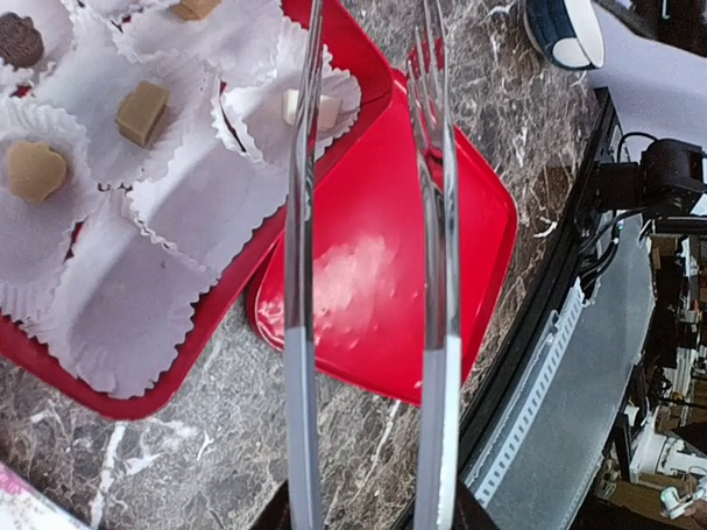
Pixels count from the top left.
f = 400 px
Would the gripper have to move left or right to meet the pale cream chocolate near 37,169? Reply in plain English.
With respect to the fingers, the pale cream chocolate near 37,169 is located on the left.
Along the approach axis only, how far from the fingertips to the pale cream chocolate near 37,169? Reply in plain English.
The remaining forward travel before the fingers are even with the pale cream chocolate near 37,169 is 5.9 centimeters.
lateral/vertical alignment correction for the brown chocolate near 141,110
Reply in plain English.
To face the brown chocolate near 141,110 head-on, the hand should translate 9.4 centimeters to the left and 9.6 centimeters up.
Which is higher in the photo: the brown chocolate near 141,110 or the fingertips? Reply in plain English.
In the photo, the brown chocolate near 141,110 appears higher than the fingertips.
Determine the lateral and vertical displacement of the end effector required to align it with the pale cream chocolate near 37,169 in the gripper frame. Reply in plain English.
The alignment correction needed for the pale cream chocolate near 37,169 in the gripper's frame is 12.9 centimeters to the left and 8.0 centimeters up.
